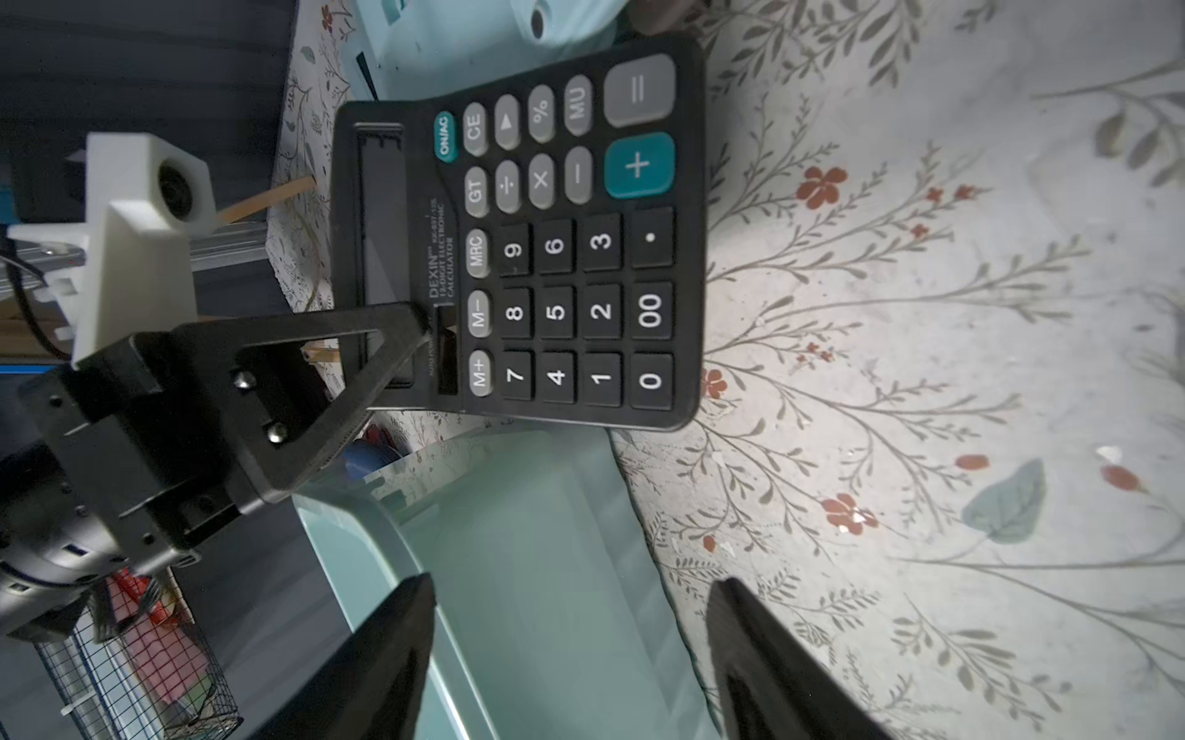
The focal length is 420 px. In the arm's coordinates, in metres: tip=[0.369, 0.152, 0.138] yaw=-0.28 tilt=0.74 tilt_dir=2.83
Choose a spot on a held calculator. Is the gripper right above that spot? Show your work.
Held calculator: at (545, 256)
Going straight down, the gripper lands at: (779, 387)
Offset right in the picture: about -0.065 m
Offset up in the picture: about 0.055 m
Picture right, in the arm's axes = (cos(yaw), sin(yaw)) = (cos(-0.28), sin(-0.28)) = (0.961, -0.276)
Picture up, in the arm's axes = (-sin(yaw), cos(yaw)) = (0.276, 0.961)
Move = offset right * picture right + offset up * picture up = -0.065 * (0.961, -0.276) + 0.055 * (0.276, 0.961) = (-0.047, 0.071) m
New position = tip + move = (0.369, 0.152) + (-0.047, 0.071) = (0.322, 0.223) m
Distance to move = sqrt((-0.047)^2 + 0.071^2) = 0.085 m
Lined up (within 0.02 m)? 0.085 >= 0.02, so no
